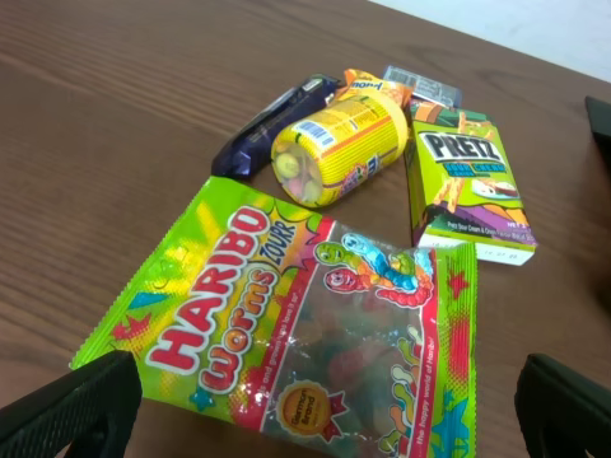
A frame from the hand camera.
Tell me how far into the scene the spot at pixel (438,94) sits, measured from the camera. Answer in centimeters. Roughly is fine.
Around 37 cm.
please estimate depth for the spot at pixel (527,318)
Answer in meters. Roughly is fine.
Looks like 0.26 m.
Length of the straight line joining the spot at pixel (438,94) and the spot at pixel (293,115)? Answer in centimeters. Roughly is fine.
15 cm or so.
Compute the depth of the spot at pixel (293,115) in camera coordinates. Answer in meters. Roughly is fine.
About 0.31 m from the camera.
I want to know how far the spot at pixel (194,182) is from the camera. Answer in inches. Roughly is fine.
I'd estimate 11 in.
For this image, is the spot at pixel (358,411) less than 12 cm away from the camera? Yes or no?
no
